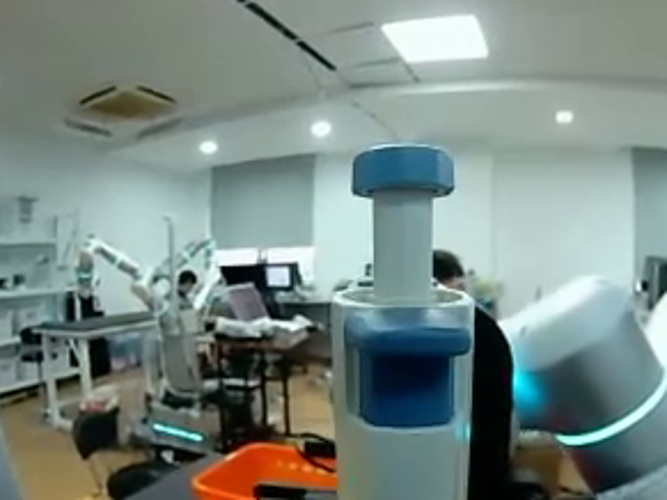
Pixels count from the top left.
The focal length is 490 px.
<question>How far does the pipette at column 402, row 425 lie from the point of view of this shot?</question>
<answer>Roughly 0.07 m from the viewpoint.</answer>
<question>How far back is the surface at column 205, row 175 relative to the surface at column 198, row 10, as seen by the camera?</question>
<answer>4.17 m.</answer>
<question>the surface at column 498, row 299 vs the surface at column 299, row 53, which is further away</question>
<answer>The surface at column 498, row 299, by depth.</answer>
